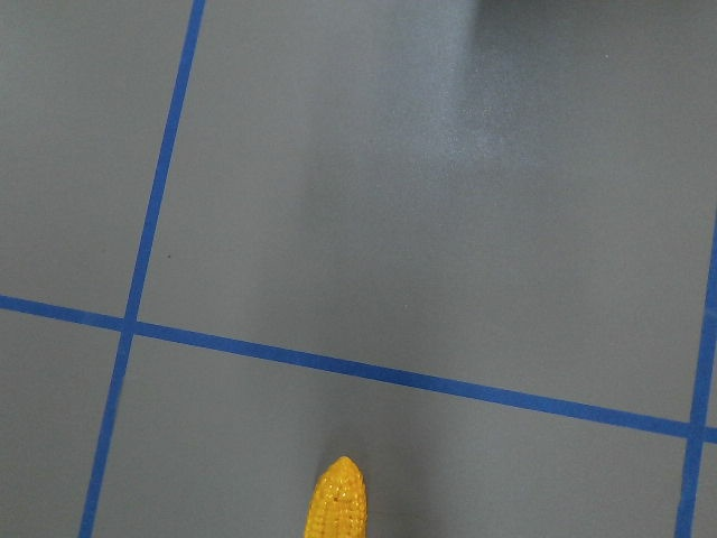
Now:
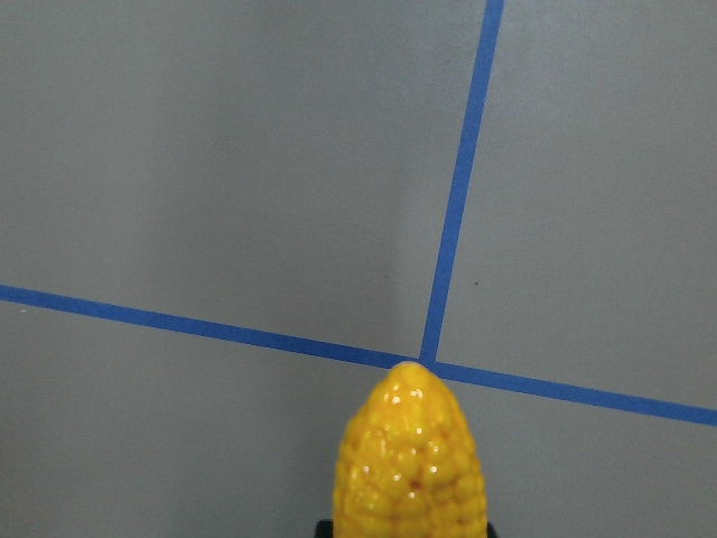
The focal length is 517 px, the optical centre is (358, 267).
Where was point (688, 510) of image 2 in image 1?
[345, 454]
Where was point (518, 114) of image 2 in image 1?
[200, 121]
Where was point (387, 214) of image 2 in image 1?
[100, 199]
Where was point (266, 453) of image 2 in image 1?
out of view
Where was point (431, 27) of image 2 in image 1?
[138, 61]
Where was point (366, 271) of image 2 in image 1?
[83, 245]
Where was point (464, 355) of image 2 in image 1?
[156, 313]
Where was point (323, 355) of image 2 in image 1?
[46, 314]
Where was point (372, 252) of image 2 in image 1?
[88, 230]
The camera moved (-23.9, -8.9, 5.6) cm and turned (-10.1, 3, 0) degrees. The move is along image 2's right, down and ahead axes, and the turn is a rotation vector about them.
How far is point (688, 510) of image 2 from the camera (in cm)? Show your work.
Same point in image 1: (345, 454)
Lens distortion: small
Corrected for the turn = (345, 454) rotated by (10.1, -3, 0) degrees = (319, 356)
Shift in x = 319 - 688 = -369 px
Pixels from centre = 319 - 358 = -39 px
Depth = (focal length * move right - pixels from centre * move ahead) / shift = (517 * (-23.9) - (-39) * 5.6) / (-369) = (-12356.3 - (-218.4)) / (-369) = -12137.9 / (-369) = 32.9 cm
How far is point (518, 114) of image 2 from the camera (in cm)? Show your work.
Same point in image 1: (200, 121)
Lens distortion: small
Corrected for the turn = (200, 121) rotated by (10.1, -3, 0) degrees = (157, 12)
Shift in x = 157 - 518 = -361 px
Pixels from centre = 157 - 358 = -201 px
Depth = (focal length * move right - pixels from centre * move ahead) / shift = (517 * (-23.9) - (-201) * 5.6) / (-361) = (-12356.3 - (-1125.6)) / (-361) = -11230.7 / (-361) = 31.1 cm
